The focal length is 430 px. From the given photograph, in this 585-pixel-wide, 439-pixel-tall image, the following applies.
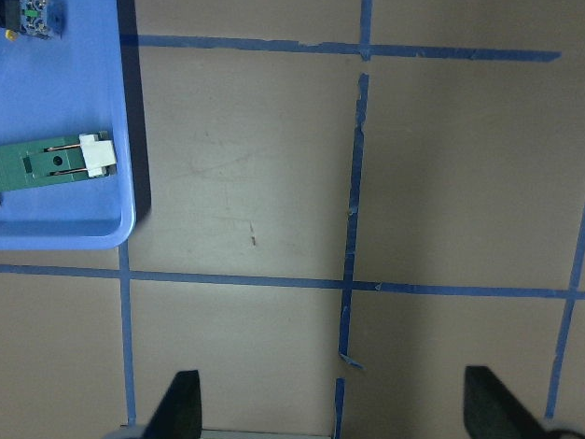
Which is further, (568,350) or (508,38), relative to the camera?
(568,350)

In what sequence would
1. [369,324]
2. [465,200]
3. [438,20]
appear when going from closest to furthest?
[438,20]
[465,200]
[369,324]

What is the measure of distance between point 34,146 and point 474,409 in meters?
0.426

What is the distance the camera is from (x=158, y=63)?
0.421m

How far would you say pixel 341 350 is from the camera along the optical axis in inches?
19.06

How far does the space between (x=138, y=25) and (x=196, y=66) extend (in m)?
0.065

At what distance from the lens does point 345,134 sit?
431mm

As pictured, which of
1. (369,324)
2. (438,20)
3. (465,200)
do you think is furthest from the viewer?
(369,324)

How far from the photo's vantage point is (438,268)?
45.9 cm

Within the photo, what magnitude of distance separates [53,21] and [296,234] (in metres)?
0.304

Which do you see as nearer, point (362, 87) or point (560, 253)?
point (362, 87)

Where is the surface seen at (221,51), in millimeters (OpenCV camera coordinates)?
(-68, -161, 417)

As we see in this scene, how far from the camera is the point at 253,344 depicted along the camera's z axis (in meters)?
0.485

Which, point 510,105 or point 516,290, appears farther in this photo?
point 516,290

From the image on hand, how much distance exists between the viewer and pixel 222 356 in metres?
0.490

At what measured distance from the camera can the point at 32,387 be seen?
1.659ft

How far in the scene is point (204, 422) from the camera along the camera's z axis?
1.674 ft

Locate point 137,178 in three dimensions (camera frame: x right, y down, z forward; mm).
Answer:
(-159, -42, 445)

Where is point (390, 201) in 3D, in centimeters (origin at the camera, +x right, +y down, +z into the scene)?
(10.1, -1.9, 44.5)

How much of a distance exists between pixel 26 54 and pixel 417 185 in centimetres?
40.5

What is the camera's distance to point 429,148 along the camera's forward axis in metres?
0.432

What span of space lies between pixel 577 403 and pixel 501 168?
292 mm

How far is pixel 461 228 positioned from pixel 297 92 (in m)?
0.218
